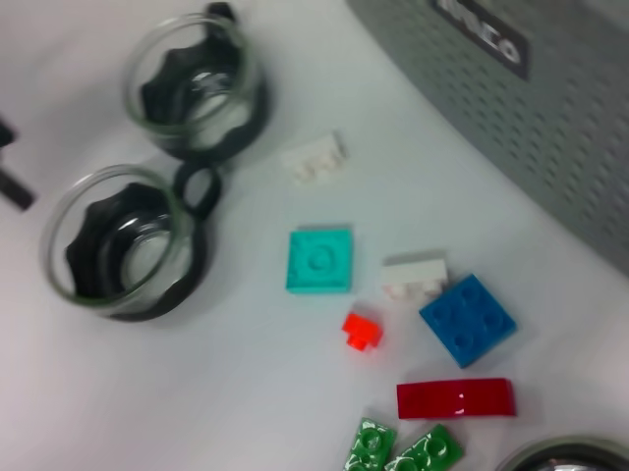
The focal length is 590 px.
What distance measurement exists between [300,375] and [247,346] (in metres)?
0.033

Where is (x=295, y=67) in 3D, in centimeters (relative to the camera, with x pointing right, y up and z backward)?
(-1.6, 10.6, -36.9)

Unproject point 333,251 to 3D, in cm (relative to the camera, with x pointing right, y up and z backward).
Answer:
(0.7, -0.8, -31.0)

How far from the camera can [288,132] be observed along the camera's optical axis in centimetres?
35.4

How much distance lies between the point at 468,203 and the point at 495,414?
10.7cm

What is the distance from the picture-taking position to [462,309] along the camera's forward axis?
0.279 meters

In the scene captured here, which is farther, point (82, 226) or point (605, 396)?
point (82, 226)

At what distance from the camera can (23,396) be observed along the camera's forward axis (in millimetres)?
333

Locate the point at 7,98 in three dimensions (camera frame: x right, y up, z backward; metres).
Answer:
(-0.221, 0.098, -0.423)

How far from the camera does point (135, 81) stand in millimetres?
358

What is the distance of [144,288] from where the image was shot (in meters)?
0.298

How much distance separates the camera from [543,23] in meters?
0.173

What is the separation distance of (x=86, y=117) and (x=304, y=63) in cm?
15.0

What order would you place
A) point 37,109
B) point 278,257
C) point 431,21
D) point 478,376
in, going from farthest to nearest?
point 37,109 > point 278,257 > point 478,376 > point 431,21

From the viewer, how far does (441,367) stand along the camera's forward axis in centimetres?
28.2

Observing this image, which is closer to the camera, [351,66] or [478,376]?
[478,376]

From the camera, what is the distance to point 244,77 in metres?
0.332

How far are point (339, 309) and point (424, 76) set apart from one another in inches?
4.81

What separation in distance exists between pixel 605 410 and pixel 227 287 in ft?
0.631

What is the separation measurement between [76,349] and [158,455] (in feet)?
0.263

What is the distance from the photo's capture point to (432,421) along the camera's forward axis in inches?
10.71

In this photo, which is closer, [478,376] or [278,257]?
[478,376]

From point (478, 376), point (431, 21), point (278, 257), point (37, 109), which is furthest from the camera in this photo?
point (37, 109)
